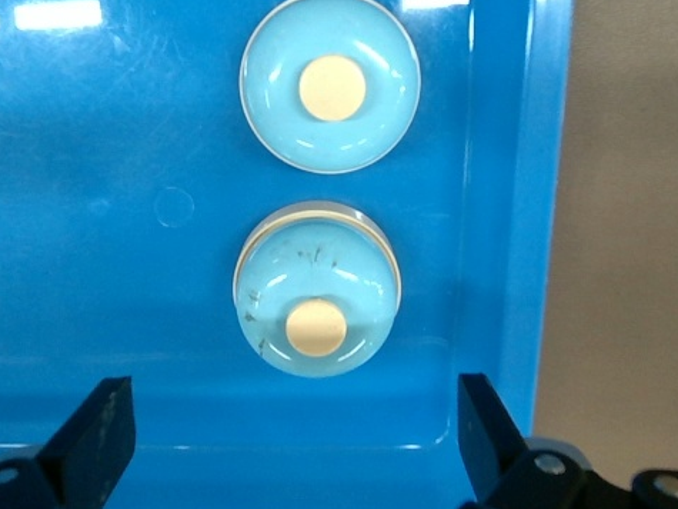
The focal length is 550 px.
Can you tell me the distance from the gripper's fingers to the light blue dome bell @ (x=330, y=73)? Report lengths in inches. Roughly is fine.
The gap is 4 inches.
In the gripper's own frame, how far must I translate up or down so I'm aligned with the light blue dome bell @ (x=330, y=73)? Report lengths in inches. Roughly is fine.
It's 4 inches up.
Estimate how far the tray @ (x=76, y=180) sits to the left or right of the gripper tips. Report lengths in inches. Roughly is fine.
Roughly 3 inches left for the tray.
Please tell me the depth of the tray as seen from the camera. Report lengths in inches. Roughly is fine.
Its depth is about 8 inches.
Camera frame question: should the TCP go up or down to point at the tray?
Up, in its own frame.
